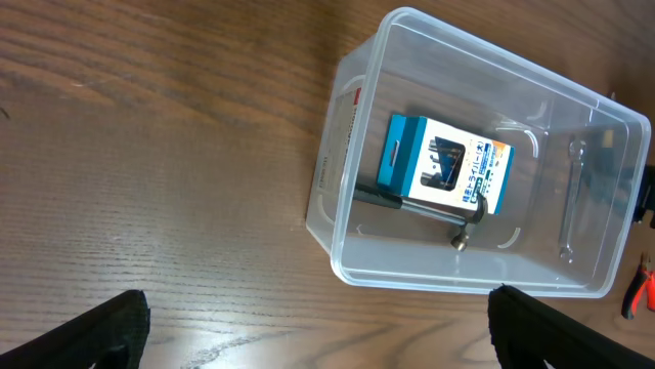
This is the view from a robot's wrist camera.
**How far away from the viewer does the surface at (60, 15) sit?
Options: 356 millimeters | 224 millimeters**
224 millimeters

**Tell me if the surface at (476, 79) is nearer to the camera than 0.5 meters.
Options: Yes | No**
Yes

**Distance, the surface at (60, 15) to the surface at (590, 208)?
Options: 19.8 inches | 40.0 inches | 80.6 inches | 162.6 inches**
19.8 inches

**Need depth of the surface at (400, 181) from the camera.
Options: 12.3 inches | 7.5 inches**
12.3 inches

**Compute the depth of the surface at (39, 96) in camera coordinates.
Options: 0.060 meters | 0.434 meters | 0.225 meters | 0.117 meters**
0.225 meters

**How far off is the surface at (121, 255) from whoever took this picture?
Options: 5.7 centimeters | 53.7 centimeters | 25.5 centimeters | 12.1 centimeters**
25.5 centimeters

